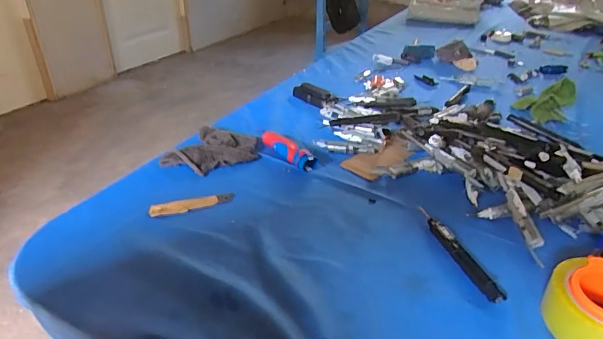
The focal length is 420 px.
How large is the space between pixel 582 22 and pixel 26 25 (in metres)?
2.652

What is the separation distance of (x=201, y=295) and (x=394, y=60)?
907mm

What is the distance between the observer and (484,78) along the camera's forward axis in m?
1.016

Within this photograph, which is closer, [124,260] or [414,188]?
[124,260]

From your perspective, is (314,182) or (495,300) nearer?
(495,300)

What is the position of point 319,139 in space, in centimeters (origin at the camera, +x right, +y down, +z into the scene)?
(3.2, -5.4, 75.2)

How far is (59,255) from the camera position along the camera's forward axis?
0.503m

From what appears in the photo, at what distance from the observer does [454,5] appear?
61.89 inches

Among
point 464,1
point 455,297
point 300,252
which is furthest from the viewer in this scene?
point 464,1

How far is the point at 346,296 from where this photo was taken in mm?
458

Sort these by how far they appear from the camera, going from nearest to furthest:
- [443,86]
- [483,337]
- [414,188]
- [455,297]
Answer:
[483,337] < [455,297] < [414,188] < [443,86]

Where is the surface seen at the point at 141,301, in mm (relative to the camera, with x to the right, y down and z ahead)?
(-169, 139, 438)

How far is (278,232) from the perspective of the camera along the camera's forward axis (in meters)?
0.543

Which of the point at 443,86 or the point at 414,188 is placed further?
the point at 443,86

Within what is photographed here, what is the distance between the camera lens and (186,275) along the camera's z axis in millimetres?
465

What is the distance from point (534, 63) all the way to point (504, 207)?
79.9cm

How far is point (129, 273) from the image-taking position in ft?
1.543

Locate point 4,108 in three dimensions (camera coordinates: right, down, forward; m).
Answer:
(-1.682, -0.346, 2.381)

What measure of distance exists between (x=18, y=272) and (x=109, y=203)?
14.1 centimetres

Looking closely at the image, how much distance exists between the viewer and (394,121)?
2.564ft

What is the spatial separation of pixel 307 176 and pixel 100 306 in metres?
0.341

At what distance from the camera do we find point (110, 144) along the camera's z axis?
2.031m

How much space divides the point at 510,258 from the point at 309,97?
534 mm
